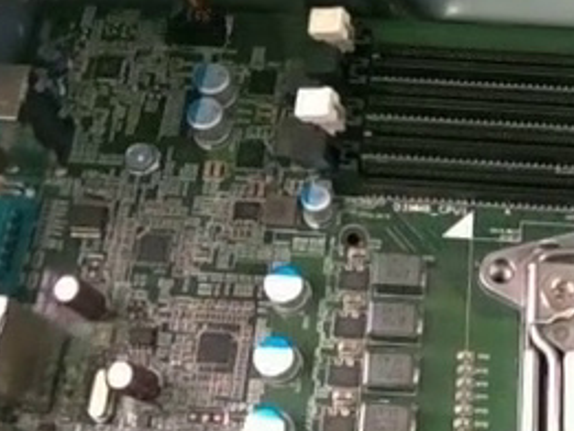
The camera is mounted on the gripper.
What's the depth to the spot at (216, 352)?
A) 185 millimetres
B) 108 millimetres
A
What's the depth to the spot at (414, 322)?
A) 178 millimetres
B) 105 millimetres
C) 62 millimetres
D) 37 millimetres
A
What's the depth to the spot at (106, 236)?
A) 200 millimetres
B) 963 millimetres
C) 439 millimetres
A
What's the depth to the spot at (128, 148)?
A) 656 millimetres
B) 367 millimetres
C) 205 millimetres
C
